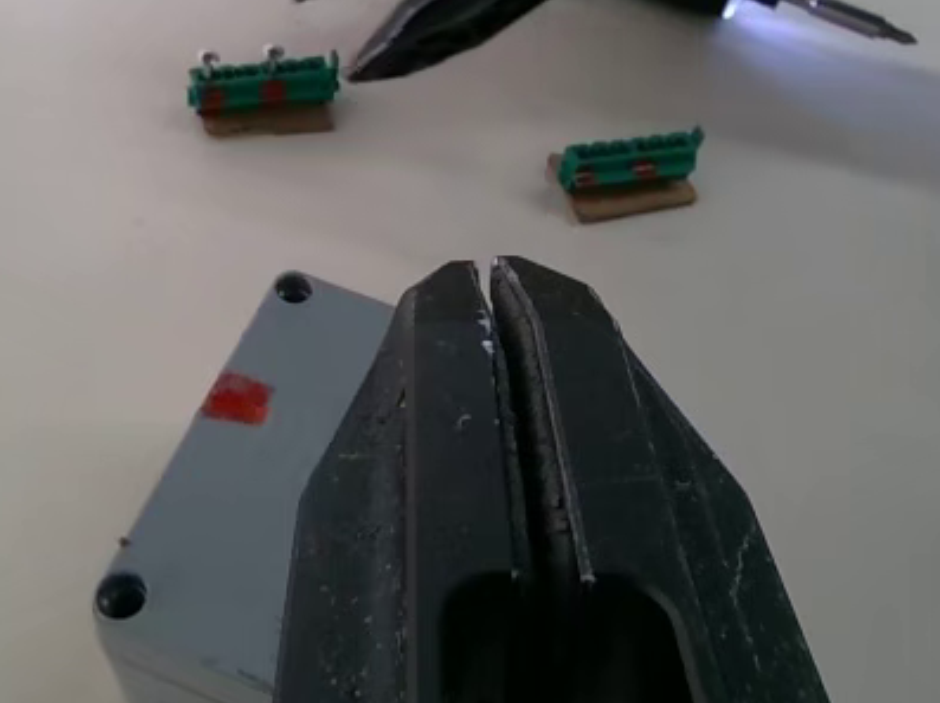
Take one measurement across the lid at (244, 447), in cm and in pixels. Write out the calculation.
Actual size: about 7.9 cm
Edges: (172, 682), (299, 273)
Apparent size = sqrt((299 - 172)^2 + (682 - 273)^2) = 428 px
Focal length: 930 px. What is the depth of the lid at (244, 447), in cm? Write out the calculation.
Distance = focal length * actual size / apparent size = 930 * 7.9 / 428 = 17.2 cm
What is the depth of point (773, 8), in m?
0.370
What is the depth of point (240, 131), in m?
0.299
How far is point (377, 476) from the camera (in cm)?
6.6
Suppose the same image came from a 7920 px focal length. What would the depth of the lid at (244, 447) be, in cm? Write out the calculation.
Distance = focal length * actual size / apparent size = 7920 * 7.9 / 428 = 146.2 cm
